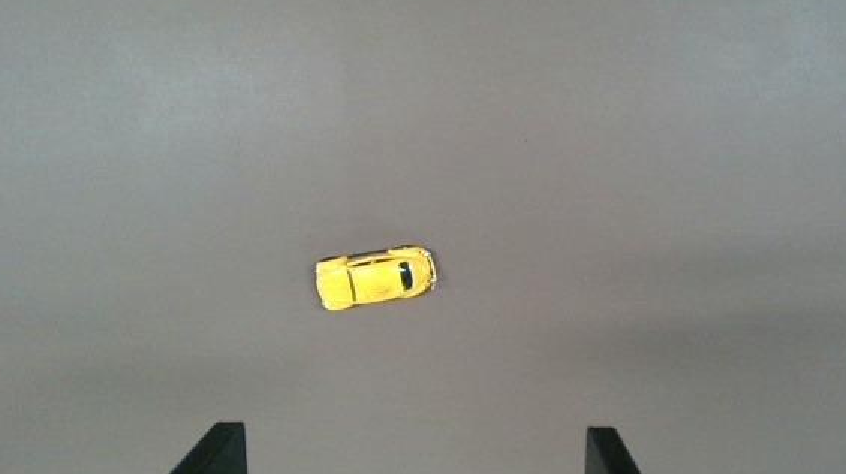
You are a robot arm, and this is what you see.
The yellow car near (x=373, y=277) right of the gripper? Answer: No.
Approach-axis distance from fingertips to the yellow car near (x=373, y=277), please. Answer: About 35.2 centimetres.
